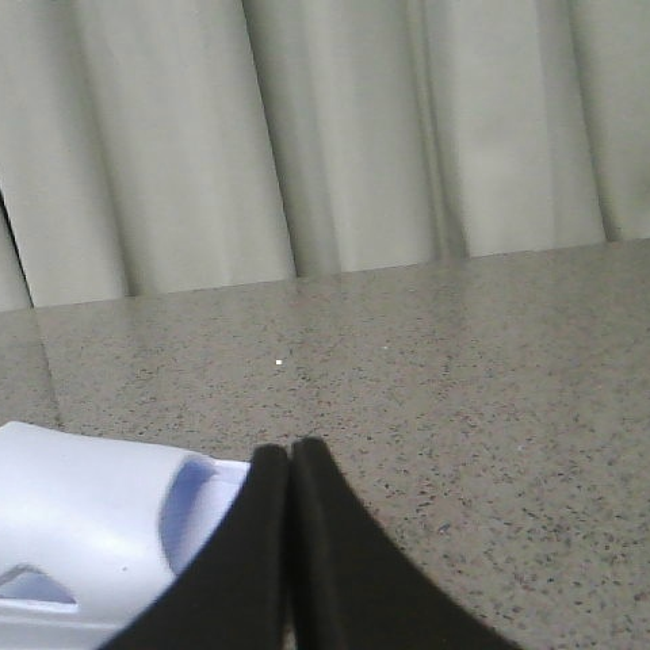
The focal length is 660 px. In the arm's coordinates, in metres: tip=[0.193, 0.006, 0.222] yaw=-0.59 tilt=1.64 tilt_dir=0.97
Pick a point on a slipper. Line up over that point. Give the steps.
Slipper: at (53, 535)
Spot straight below the gripper: below the picture
Error right in the picture ~ -0.089 m
Error up in the picture ~ 0.088 m
Picture right, in the arm's axes = (cos(yaw), sin(yaw)) = (cos(-0.59), sin(-0.59)) = (0.831, -0.556)
Picture up, in the arm's axes = (-sin(yaw), cos(yaw)) = (0.556, 0.831)
Move = error right * picture right + error up * picture up = -0.089 * (0.831, -0.556) + 0.088 * (0.556, 0.831) = (-0.025, 0.123) m
New position = tip + move = (0.193, 0.006) + (-0.025, 0.123) = (0.168, 0.129) m
Distance to move = sqrt((-0.025)**2 + 0.123**2) = 0.126 m
Lined up already (within 0.02 m)? 0.126 >= 0.02, so no
